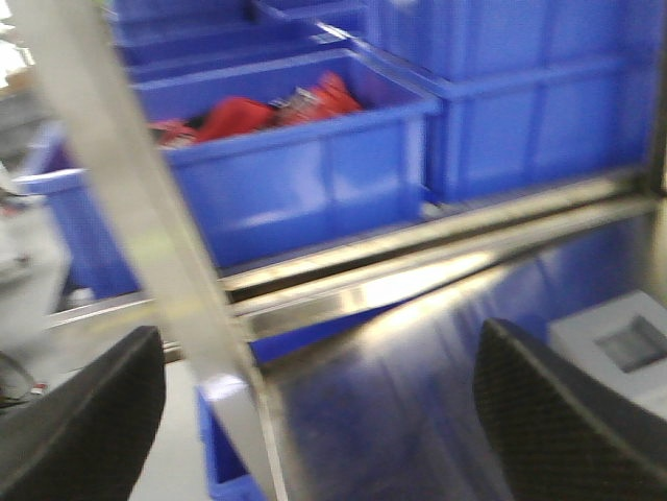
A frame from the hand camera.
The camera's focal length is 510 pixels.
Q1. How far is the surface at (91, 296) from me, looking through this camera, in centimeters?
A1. About 62.9 centimeters.

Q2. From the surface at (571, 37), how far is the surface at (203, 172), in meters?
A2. About 0.470 meters.

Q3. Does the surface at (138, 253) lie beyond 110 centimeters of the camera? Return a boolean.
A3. False

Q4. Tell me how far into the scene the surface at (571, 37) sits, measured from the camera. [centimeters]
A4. About 62.9 centimeters.

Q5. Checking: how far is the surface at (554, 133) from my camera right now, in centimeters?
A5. About 68.8 centimeters.

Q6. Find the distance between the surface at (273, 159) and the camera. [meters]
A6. About 0.598 meters.

